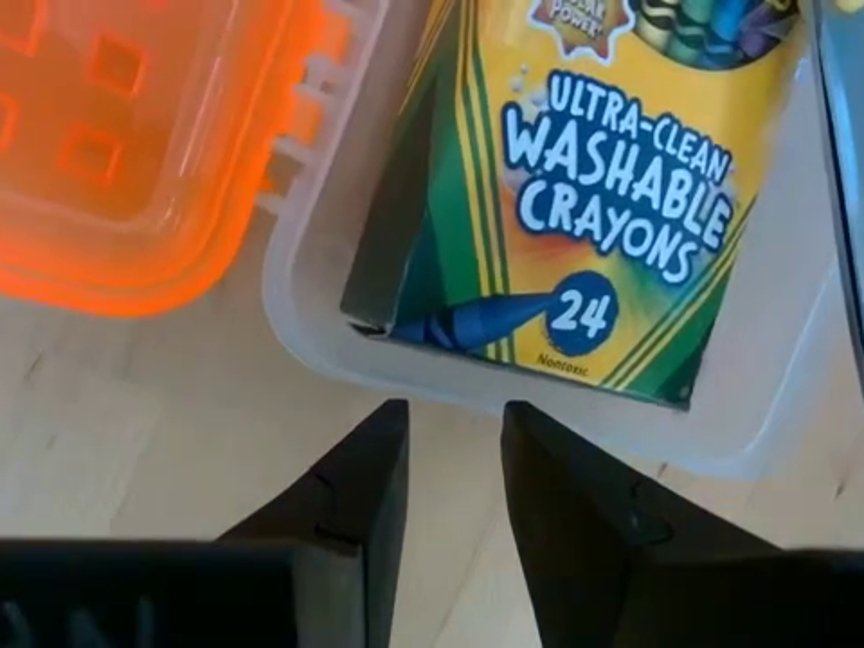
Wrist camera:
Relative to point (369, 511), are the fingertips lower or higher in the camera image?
In the camera image, the fingertips appear higher than point (369, 511).

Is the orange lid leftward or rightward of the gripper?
From what I can see, left.

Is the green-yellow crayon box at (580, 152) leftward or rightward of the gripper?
From what I can see, right.

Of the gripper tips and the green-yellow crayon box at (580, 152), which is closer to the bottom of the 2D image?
The gripper tips are closer to the bottom edge than the green-yellow crayon box at (580, 152).

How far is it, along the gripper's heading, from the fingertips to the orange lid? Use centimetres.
About 1.3 cm.

